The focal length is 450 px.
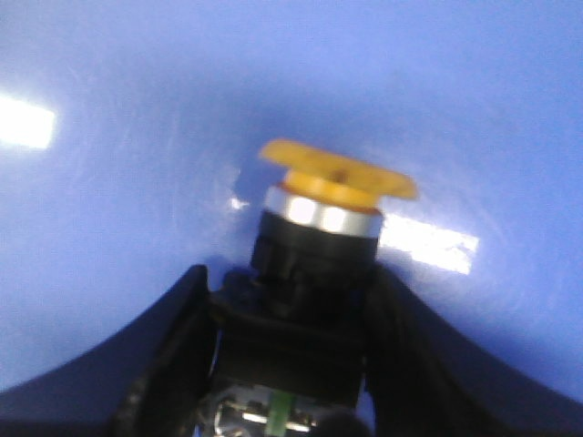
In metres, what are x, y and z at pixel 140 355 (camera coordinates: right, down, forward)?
(-0.025, 0.026, 0.075)

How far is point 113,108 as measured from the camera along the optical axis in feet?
0.45

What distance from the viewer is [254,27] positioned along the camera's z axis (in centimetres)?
13.6

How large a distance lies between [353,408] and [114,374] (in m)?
0.06

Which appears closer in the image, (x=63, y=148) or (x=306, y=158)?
(x=306, y=158)

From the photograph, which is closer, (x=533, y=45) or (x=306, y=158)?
(x=306, y=158)

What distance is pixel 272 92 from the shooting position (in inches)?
5.34

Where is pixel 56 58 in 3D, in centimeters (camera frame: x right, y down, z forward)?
(-7.1, -4.2, 13.6)

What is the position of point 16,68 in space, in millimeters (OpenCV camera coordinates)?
(-83, -39, 136)

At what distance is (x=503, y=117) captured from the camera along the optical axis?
0.13 metres

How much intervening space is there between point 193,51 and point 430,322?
10.1 centimetres

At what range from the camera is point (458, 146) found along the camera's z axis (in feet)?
0.43

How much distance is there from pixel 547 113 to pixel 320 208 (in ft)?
0.26

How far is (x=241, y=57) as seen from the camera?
0.446 ft

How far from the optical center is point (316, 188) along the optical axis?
0.353 ft

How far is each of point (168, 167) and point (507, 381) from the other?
0.343 feet

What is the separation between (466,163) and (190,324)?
0.296 ft

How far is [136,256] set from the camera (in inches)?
5.42

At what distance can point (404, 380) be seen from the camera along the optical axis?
91mm

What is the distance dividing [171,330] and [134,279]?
0.187 ft

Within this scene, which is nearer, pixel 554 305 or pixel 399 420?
pixel 399 420
